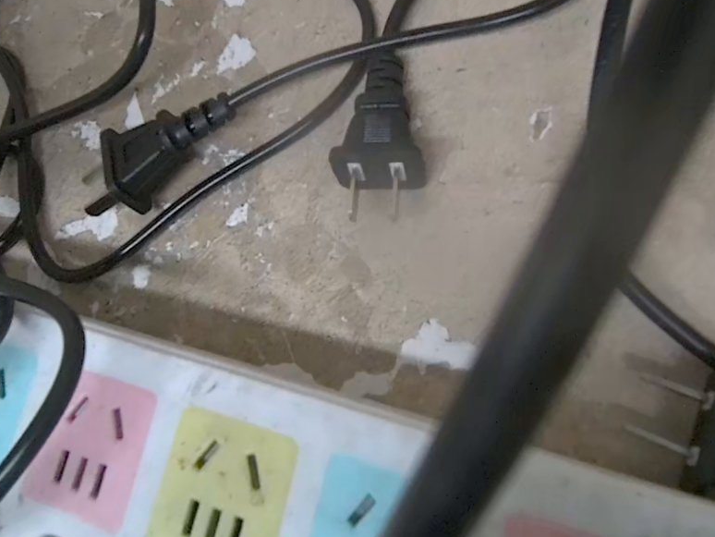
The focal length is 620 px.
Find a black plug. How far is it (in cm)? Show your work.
Position in the image: (377, 158)
Endpoints: (332, 150), (410, 132)
Apparent span = √((410 - 332)² + (150 - 132)²) = 80 px
Physical span ≈ 2.4 cm
Depth = focal length × physical span / apparent span = 620 × 2.4 / 80 = 18.6 cm
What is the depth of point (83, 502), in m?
0.164
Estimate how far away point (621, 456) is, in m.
0.157
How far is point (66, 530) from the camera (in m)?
0.163
